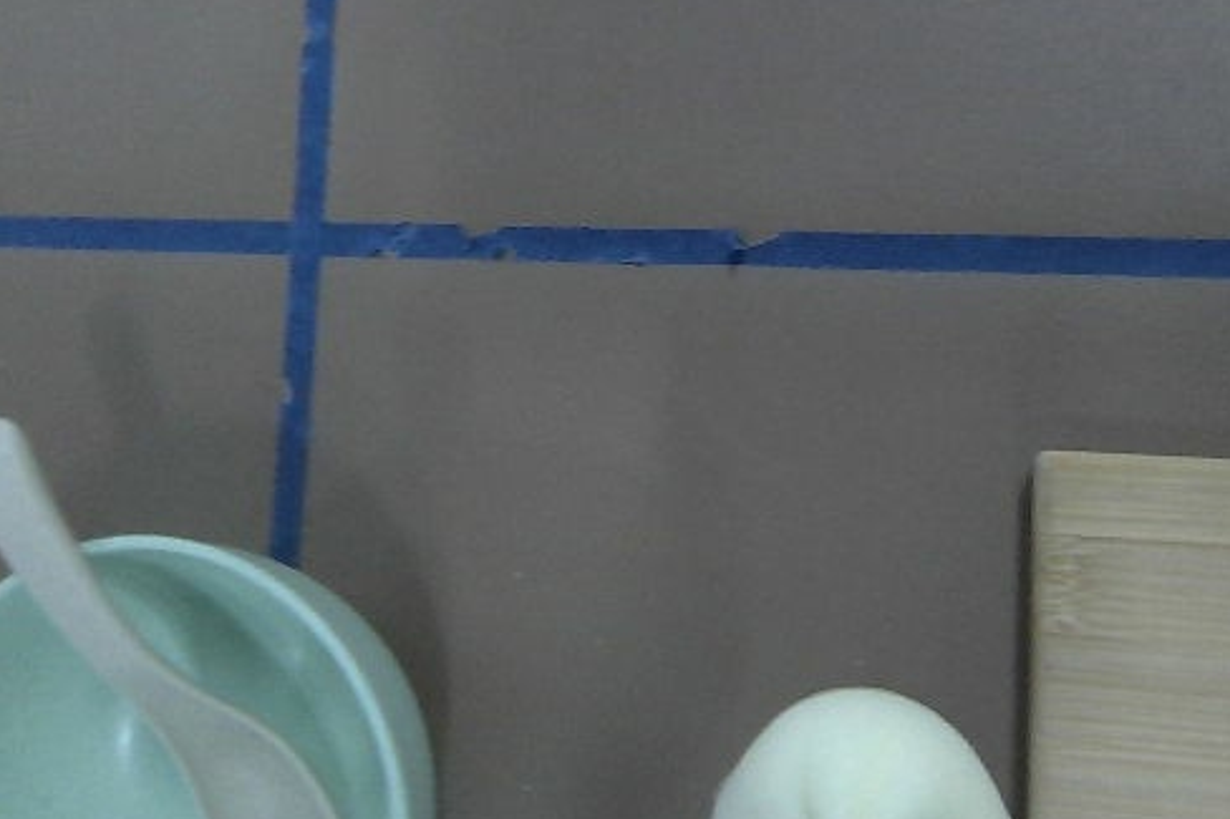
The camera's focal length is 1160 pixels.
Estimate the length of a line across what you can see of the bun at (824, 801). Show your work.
True size ≈ 5.0 cm
Opposite edges: (717, 801), (1001, 801)
Size in pixels = 1001 - 717 = 284 px
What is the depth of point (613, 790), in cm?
31.0
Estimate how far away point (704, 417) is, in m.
0.313
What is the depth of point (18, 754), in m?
0.306
